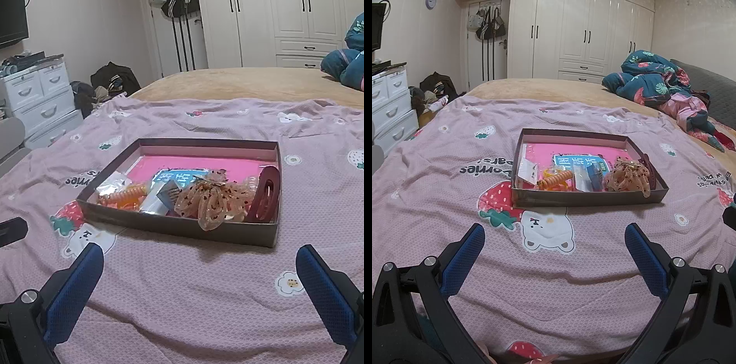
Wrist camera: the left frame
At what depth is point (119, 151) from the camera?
1.791ft

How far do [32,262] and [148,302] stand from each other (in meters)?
0.199

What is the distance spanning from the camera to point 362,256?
212mm

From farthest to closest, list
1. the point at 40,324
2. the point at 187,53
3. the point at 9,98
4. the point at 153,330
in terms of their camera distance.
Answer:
the point at 187,53, the point at 9,98, the point at 153,330, the point at 40,324

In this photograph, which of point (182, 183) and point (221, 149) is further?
point (221, 149)

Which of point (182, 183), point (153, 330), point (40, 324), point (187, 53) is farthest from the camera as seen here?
point (187, 53)

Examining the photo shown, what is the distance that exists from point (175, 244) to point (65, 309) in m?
0.231

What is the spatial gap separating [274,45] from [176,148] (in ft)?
7.980

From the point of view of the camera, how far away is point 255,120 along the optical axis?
1.913 ft

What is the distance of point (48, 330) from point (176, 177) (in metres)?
0.376

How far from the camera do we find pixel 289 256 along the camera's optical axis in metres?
0.250

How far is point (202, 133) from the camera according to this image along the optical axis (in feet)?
1.863

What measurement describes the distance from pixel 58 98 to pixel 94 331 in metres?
1.642

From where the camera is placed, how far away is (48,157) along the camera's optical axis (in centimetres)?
58.8

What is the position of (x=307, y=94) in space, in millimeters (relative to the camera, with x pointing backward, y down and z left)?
(-843, -366, -514)

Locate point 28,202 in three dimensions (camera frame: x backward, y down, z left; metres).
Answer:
(-0.430, 0.042, 0.326)

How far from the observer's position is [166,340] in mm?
190

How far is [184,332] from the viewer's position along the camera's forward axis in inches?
7.67

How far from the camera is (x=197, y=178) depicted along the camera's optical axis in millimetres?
313

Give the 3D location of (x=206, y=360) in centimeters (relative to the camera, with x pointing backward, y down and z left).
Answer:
(-16.8, 15.9, -1.8)

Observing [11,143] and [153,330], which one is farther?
[11,143]

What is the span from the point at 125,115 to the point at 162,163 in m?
0.382

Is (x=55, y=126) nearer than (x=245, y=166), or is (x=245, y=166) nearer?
(x=245, y=166)
